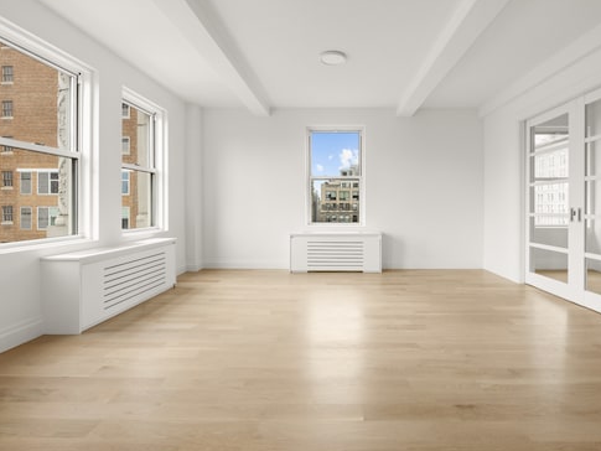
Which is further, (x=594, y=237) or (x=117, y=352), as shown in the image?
(x=594, y=237)

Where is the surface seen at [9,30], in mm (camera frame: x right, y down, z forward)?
(-2176, -1465, 2940)

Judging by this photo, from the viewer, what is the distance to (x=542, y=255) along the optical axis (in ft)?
15.5

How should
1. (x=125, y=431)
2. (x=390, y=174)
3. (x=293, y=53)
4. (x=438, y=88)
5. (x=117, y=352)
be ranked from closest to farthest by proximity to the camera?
(x=125, y=431) < (x=117, y=352) < (x=293, y=53) < (x=438, y=88) < (x=390, y=174)

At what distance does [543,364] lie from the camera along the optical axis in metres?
2.43

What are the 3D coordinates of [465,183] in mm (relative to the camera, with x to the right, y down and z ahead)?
(2762, -697, 6312)

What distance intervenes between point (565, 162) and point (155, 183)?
528 cm

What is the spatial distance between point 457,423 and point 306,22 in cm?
322

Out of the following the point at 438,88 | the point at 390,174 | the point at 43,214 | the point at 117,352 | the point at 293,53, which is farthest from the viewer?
the point at 390,174

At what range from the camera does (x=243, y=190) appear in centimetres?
658

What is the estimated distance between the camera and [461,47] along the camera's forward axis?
3486mm

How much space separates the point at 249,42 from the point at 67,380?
322 centimetres

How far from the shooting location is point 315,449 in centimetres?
164

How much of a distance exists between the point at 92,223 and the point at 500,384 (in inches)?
148

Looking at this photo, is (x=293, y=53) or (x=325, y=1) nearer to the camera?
(x=325, y=1)

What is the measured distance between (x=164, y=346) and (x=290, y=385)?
1175mm

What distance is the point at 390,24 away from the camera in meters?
3.35

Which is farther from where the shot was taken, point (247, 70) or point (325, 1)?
point (247, 70)

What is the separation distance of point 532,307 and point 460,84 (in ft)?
9.84

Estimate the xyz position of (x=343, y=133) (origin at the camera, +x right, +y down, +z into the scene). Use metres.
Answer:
(0.76, -1.60, 6.60)

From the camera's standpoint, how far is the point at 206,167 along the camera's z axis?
661 cm

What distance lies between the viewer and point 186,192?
6387mm

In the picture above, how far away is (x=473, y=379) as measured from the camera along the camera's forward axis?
7.35 feet
